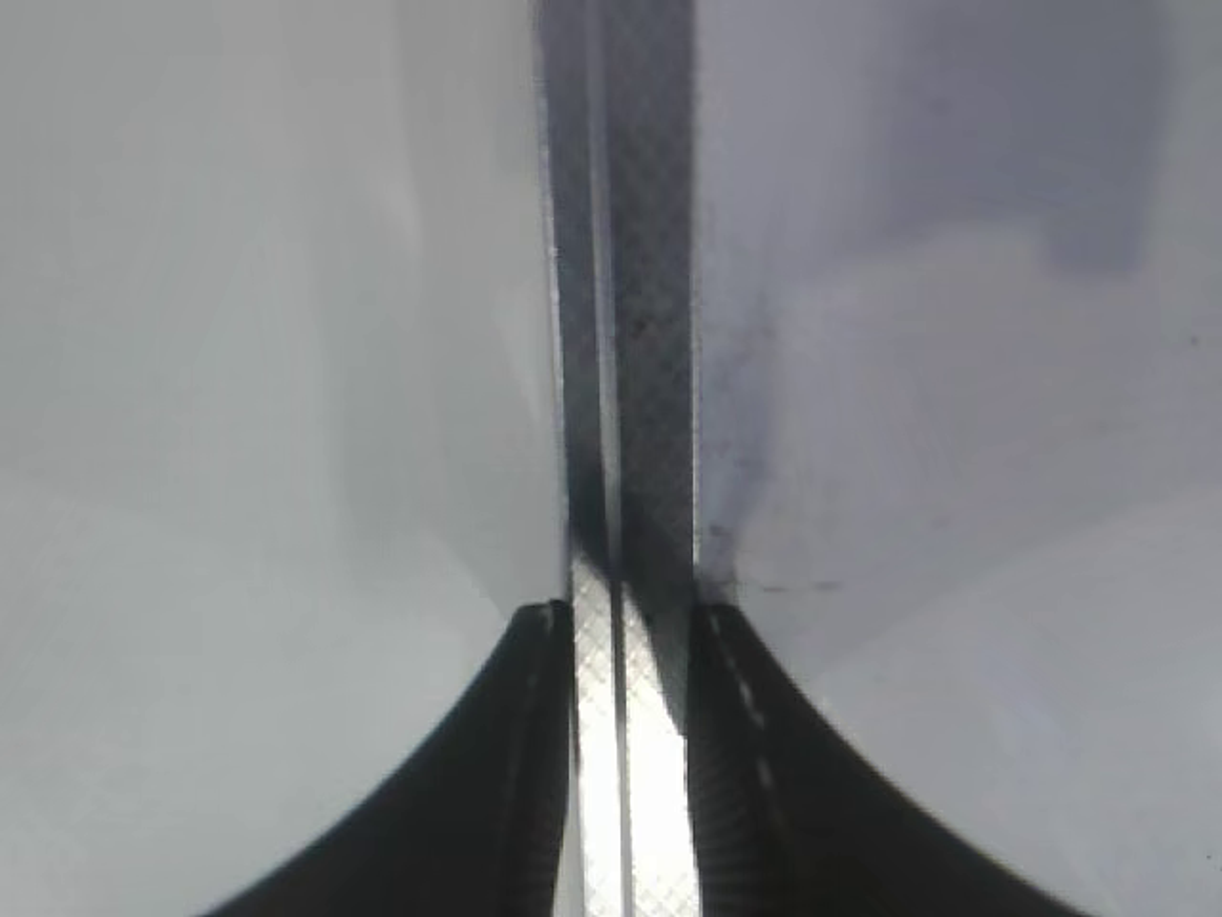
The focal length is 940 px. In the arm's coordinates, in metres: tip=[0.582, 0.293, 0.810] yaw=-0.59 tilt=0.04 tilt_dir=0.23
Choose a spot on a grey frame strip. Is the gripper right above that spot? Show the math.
Grey frame strip: at (619, 383)
Spot straight below the gripper: (628, 669)
Error right in the image ~ -0.002 m
Error up in the image ~ 0.039 m
Image right, in the arm's axes = (cos(yaw), sin(yaw)) = (cos(-0.59), sin(-0.59)) = (0.831, -0.556)
Image up, in the arm's axes = (-sin(yaw), cos(yaw)) = (0.556, 0.831)
Move = error right * image right + error up * image up = -0.002 * (0.831, -0.556) + 0.039 * (0.556, 0.831) = (0.020, 0.034) m
New position = tip + move = (0.582, 0.293) + (0.020, 0.034) = (0.602, 0.327) m
Length of the move = sqrt(0.020**2 + 0.034**2) = 0.039 m
Lined up (within 0.02 m)? 0.039 >= 0.02, so no
